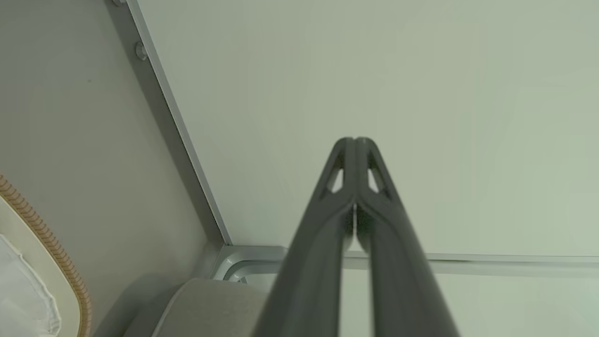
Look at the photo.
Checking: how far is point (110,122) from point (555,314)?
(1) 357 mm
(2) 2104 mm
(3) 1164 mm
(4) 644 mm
3
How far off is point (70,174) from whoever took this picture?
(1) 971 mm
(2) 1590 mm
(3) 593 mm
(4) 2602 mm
3
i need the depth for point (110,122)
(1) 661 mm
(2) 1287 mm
1
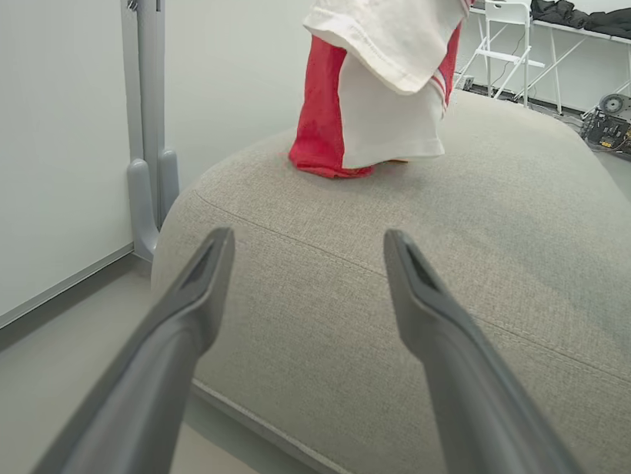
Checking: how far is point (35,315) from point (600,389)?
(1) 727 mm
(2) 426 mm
1
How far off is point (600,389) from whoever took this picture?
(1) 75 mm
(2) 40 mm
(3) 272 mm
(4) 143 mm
3
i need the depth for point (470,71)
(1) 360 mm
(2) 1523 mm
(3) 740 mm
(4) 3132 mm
4
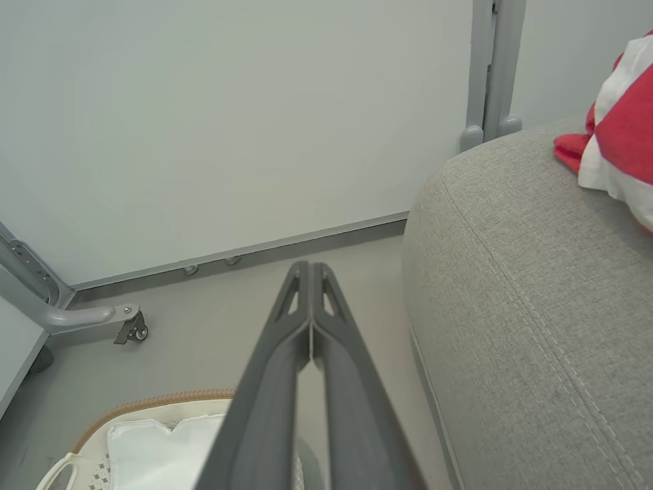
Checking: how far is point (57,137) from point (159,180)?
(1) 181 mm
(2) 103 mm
1
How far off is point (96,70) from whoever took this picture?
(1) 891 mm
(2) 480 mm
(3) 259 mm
2
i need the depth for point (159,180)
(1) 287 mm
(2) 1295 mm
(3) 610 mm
3
